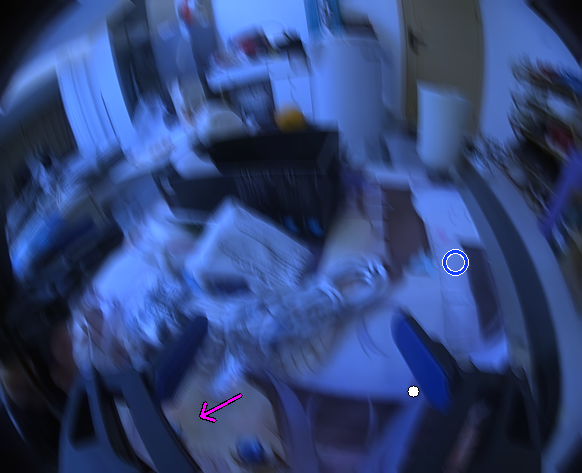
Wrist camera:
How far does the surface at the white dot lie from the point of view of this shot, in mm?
Approximately 105 millimeters.
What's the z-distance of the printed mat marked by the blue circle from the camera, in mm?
Approximately 165 millimeters.
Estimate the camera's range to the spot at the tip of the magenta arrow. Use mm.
About 105 millimeters.
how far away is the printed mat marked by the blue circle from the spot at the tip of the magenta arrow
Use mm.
Straight line: 233 millimeters.
